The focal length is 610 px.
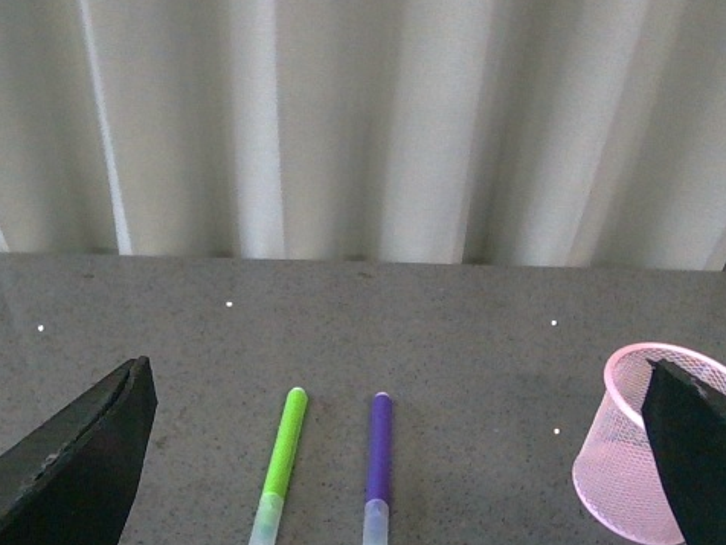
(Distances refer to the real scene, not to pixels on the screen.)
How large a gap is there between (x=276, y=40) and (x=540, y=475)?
39.9 cm

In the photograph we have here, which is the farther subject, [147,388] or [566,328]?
[566,328]

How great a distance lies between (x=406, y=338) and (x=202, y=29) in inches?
13.15

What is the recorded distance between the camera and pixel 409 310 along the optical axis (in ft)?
1.935

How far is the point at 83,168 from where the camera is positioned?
2.039 feet

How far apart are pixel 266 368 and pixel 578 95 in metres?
0.376

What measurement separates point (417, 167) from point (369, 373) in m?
0.213

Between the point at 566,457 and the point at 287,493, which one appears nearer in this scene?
the point at 287,493

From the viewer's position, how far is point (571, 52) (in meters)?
0.554

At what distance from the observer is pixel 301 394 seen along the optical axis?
46.8cm

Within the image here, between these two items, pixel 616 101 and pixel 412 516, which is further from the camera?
pixel 616 101

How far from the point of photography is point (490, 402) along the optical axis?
0.493m

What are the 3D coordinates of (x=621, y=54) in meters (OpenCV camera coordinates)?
(0.225, -0.190, 0.532)

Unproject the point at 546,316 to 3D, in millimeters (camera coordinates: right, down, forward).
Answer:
(177, 42, 595)

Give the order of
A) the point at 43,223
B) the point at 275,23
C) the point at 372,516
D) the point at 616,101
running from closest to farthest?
the point at 372,516, the point at 275,23, the point at 616,101, the point at 43,223

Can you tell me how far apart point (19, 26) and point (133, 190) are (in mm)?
174

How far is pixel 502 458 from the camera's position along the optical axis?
1.461 ft

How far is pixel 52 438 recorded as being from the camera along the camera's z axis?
76mm

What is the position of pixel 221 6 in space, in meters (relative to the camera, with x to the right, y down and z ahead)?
(-0.124, -0.233, 0.523)

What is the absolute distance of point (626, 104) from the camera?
57.3 cm

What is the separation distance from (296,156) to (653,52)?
343 millimetres

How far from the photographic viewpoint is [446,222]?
2.082 ft

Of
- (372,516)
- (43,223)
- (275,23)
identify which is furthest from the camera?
(43,223)
